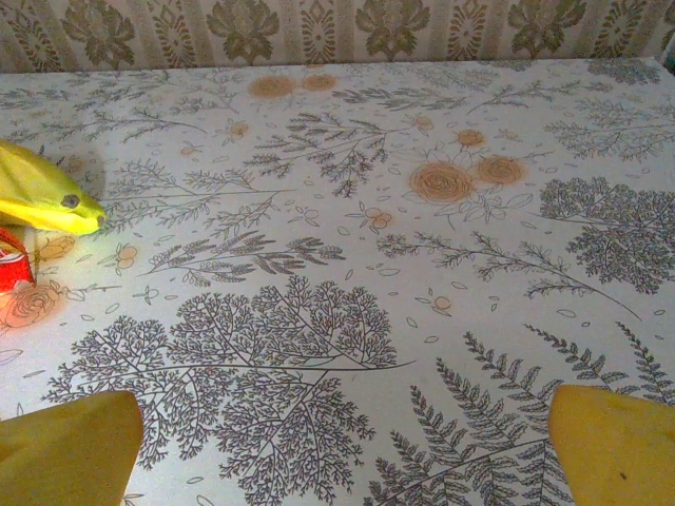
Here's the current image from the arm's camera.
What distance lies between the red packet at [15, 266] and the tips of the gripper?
It's 8 in.

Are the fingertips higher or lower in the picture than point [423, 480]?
The fingertips are higher in the picture.

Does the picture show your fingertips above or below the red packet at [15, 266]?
The fingertips appear below the red packet at [15, 266] in the picture.

